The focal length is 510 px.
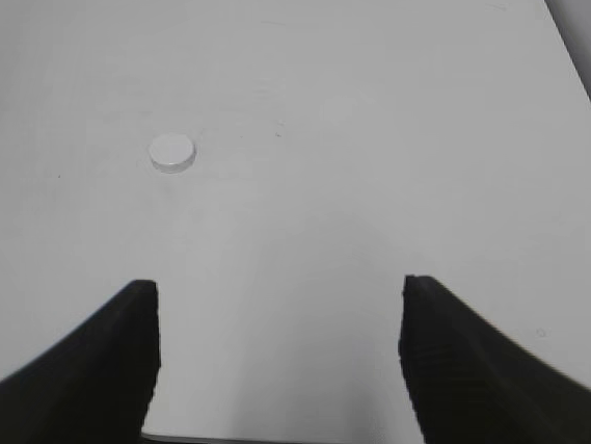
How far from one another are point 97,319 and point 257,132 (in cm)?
38.2

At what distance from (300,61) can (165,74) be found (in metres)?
0.138

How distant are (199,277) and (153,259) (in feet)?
0.127

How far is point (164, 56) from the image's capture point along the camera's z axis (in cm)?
51.8

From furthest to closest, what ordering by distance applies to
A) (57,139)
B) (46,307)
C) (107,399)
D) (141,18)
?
(141,18) > (57,139) > (46,307) > (107,399)

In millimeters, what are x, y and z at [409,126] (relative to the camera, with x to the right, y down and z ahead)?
(108, -90, 480)

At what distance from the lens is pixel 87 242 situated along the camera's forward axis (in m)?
0.386

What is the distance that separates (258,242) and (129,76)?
23.2cm

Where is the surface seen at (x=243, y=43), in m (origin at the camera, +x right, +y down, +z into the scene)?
(-0.055, -0.190, 0.538)

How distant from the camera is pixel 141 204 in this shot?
0.410m

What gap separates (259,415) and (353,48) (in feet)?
1.273

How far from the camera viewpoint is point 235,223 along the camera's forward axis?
0.405 meters

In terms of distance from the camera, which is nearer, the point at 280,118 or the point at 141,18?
the point at 280,118

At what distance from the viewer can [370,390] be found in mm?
336

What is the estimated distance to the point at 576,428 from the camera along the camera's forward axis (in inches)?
2.56

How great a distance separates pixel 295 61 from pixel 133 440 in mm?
473

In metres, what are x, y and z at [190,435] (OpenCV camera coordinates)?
(-0.063, 0.129, 0.313)

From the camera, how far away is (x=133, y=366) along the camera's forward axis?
102 millimetres

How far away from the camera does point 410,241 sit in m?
0.405

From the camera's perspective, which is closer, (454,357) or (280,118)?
(454,357)

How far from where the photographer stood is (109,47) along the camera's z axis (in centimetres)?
52.0

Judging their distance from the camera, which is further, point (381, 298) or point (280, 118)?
point (280, 118)

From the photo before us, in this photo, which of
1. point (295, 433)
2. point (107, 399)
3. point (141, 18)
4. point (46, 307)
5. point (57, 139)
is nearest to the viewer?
point (107, 399)
